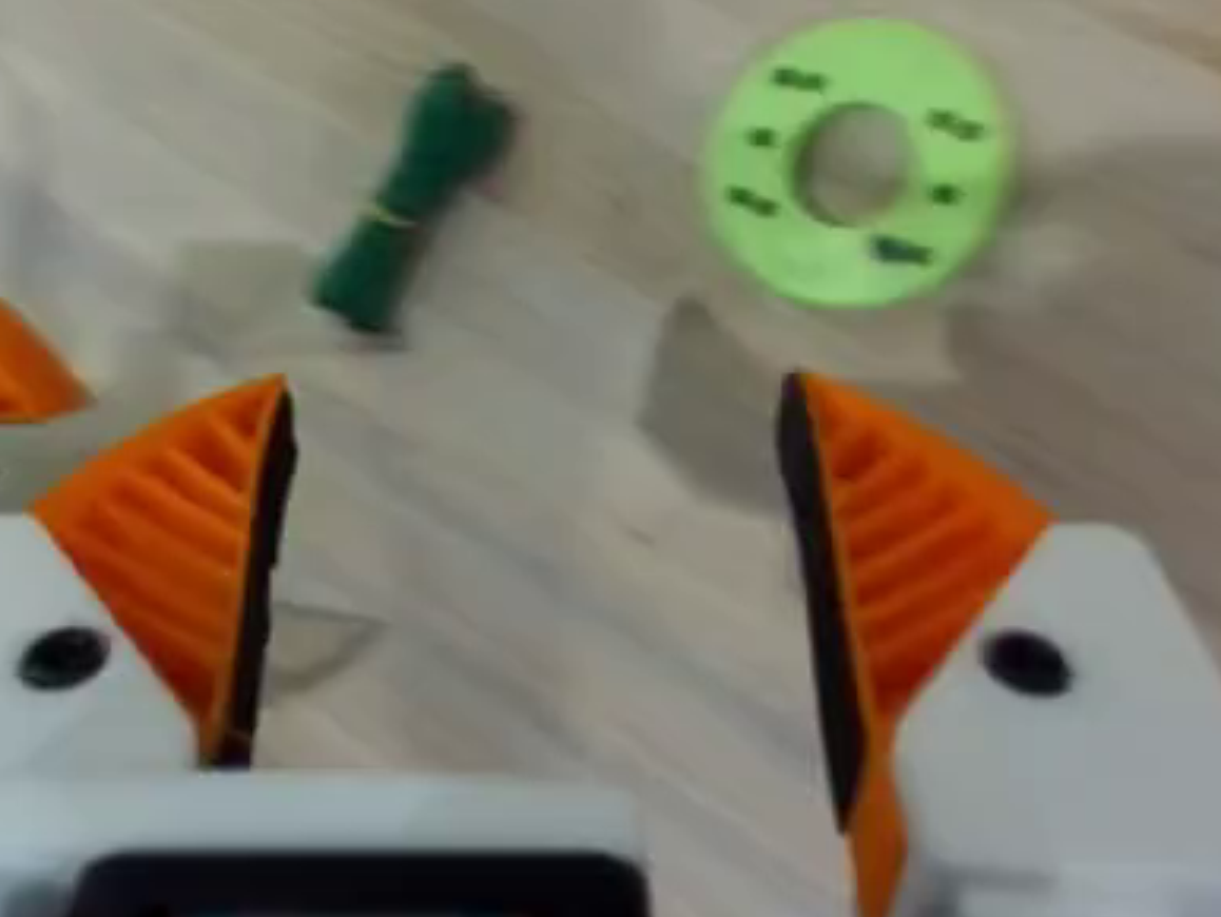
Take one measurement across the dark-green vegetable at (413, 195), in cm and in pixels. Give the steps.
Physical size ≈ 9.4 cm
Endpoints: (339, 314), (482, 87)
Size in the image = √((482 − 339)² + (314 − 87)²) = 268 px
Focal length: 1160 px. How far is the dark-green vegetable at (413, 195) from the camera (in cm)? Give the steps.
Depth = focal length × physical size ÷ size in the image = 1160 × 9.4 ÷ 268 = 40.7 cm
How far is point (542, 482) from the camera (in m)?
0.415
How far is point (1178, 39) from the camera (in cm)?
33.1
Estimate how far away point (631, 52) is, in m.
0.389
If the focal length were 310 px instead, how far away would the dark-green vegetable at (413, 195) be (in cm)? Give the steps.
Depth = focal length × physical size ÷ size in the image = 310 × 9.4 ÷ 268 = 10.9 cm
